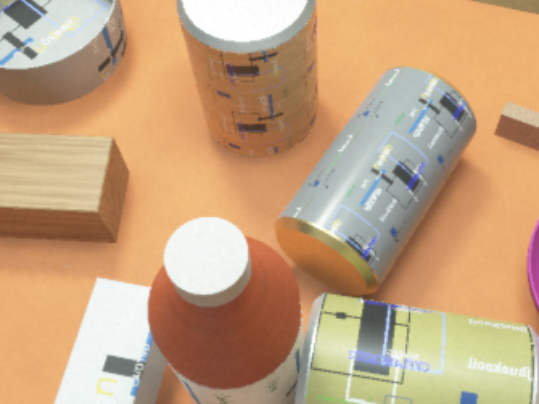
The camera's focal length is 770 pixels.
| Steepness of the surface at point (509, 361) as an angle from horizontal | 12° |
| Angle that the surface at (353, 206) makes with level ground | 9° |
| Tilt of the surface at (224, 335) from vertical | 30° |
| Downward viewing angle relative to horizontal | 62° |
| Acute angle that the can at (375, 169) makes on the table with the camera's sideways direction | 56° |
